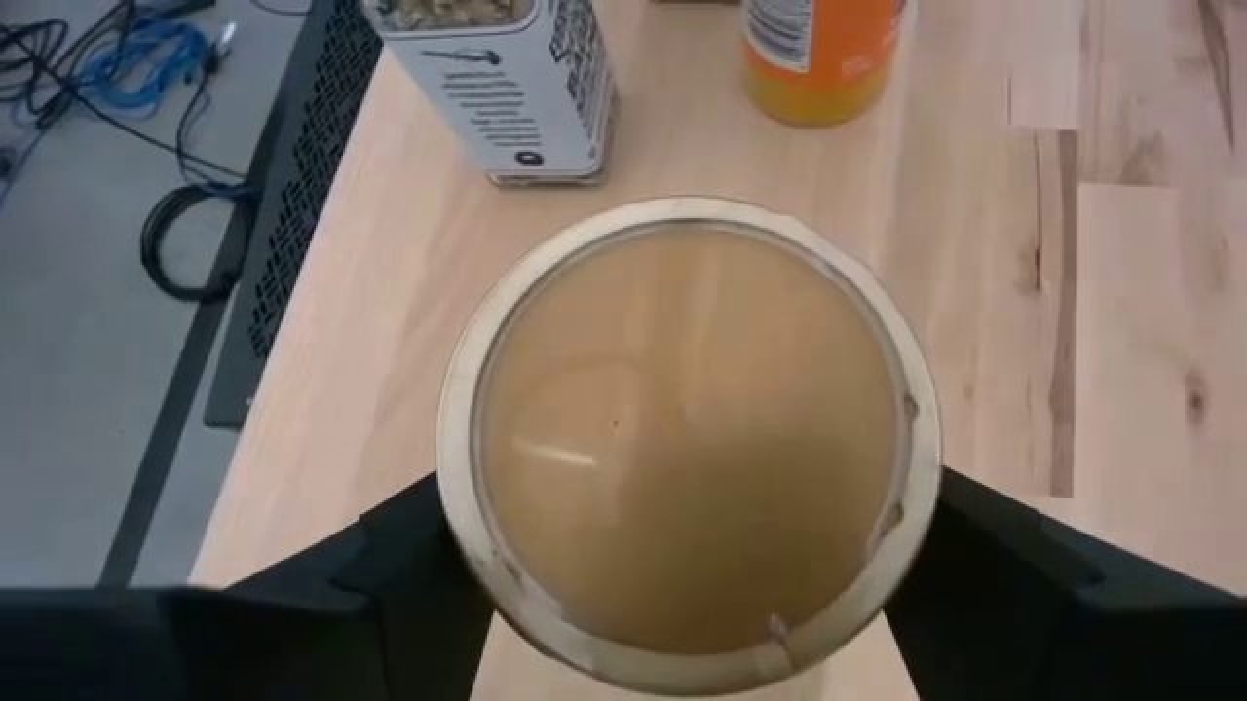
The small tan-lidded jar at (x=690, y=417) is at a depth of 7.8 cm.
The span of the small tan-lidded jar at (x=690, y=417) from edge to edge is 6.1 cm.
